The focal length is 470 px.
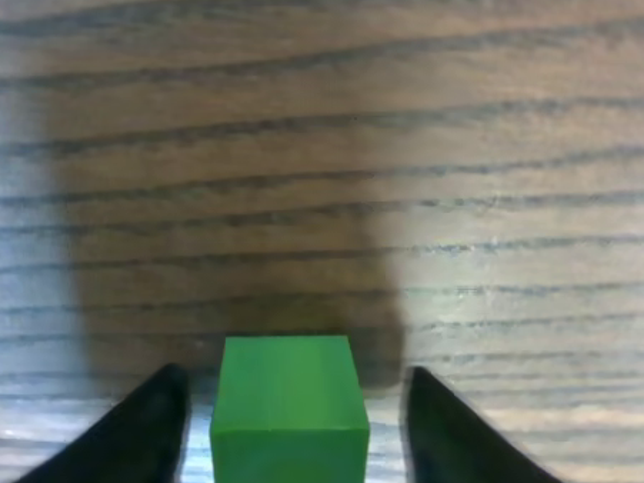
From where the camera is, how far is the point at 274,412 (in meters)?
0.08

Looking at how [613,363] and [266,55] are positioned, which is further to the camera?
[613,363]

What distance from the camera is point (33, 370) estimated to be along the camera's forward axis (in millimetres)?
99

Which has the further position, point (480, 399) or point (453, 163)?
point (480, 399)

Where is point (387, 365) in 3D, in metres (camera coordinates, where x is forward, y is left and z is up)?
(0.107, -0.015, -0.028)

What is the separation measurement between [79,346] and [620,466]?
140mm

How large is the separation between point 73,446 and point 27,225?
0.04 m

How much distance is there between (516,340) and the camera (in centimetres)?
11.0

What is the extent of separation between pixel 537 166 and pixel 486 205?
0.041 ft

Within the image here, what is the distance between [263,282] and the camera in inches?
3.83

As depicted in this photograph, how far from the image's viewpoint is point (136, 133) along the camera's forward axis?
0.277ft

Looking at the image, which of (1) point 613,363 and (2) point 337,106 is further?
(1) point 613,363

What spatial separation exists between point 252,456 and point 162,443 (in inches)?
0.70

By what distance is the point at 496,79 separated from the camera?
0.09m

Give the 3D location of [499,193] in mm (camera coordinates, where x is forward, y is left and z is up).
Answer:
(98, -36, 10)

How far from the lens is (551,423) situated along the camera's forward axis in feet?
0.39

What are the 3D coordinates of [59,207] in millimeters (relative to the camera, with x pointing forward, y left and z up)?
(88, 51, 7)

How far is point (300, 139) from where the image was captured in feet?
0.29

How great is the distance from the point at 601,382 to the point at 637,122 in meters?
0.06

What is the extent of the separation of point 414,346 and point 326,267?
0.093ft

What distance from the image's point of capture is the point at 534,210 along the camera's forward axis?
9.9 centimetres
